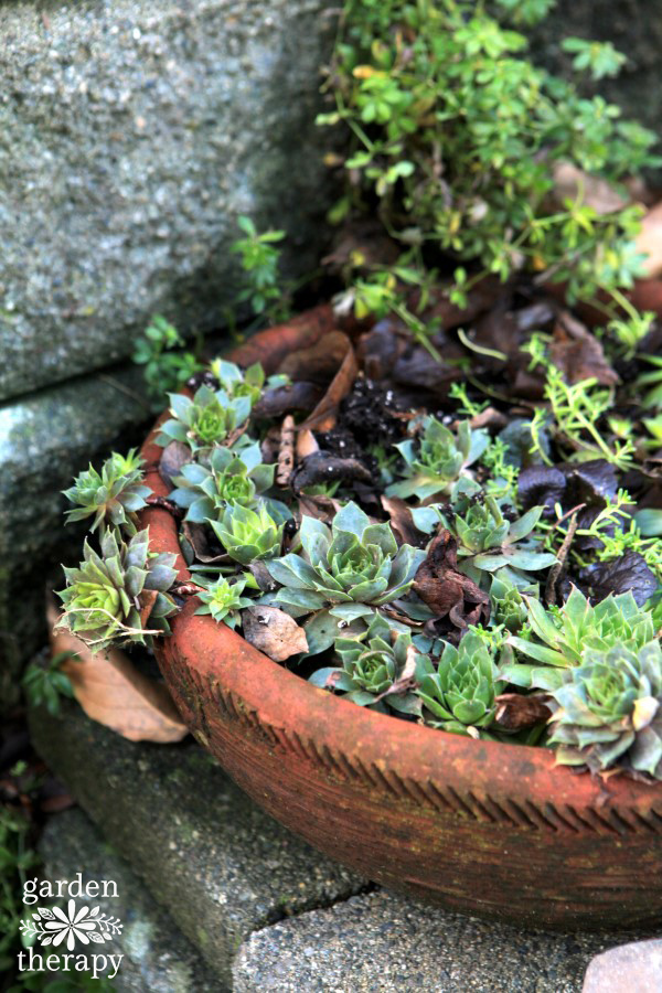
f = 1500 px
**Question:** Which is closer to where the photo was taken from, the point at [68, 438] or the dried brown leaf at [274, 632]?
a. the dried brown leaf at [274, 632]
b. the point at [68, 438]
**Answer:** a.

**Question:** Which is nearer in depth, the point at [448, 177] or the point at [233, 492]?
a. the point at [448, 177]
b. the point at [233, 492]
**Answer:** b.

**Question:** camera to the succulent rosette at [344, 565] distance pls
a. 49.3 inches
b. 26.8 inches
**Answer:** b.

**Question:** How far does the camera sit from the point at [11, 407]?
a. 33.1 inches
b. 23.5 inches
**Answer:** a.

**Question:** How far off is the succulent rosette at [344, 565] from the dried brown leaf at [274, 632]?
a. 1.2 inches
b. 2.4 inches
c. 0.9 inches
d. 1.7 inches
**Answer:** d.

